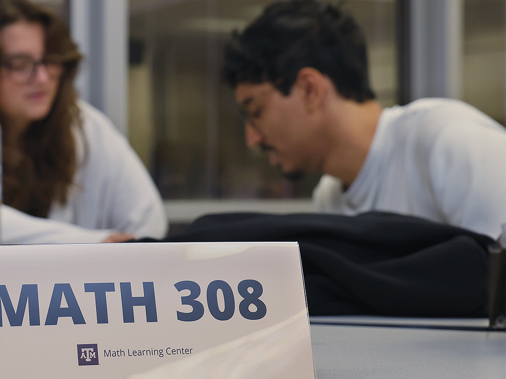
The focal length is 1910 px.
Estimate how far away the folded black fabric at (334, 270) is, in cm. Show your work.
Edges: (162, 241), (488, 248)
Actual size ≈ 30.4 cm
Size in the image = √((488 − 162)² + (248 − 241)²) = 326 px
Distance = focal length × actual size / size in the image = 1910 × 30.4 / 326 = 178.1 cm
